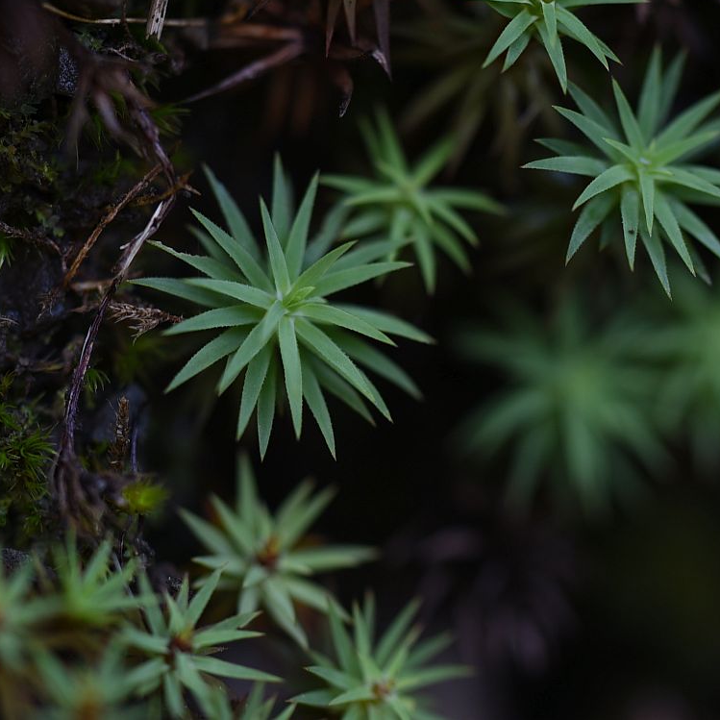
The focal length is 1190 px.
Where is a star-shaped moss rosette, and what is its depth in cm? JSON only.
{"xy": [286, 315], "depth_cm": 8.3}
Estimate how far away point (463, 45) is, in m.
0.098
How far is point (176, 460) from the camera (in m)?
0.105
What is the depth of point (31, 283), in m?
0.090
